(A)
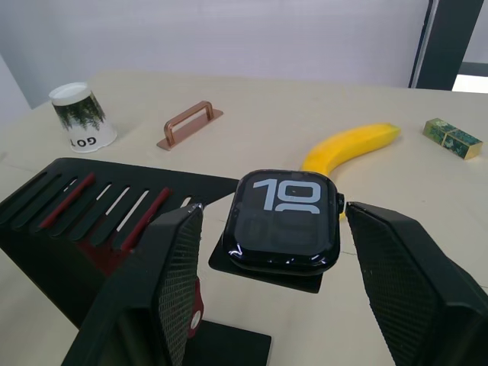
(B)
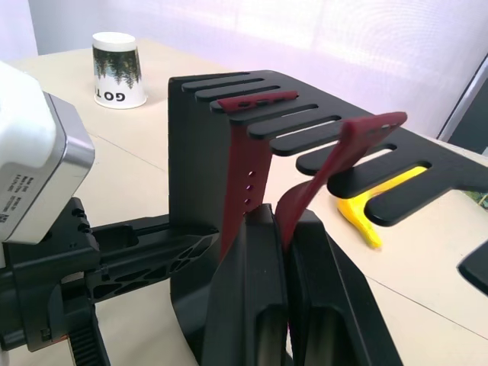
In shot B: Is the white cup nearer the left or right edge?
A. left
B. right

A

